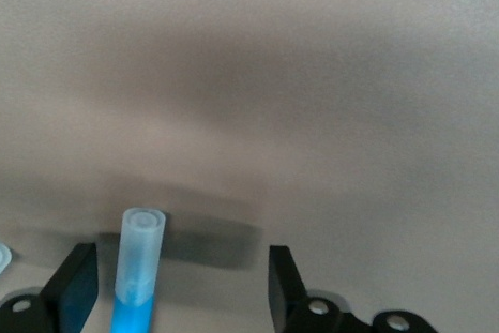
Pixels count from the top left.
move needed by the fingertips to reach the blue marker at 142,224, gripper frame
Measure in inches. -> 0.6 inches to the left, 0.8 inches up, 0.5 inches back
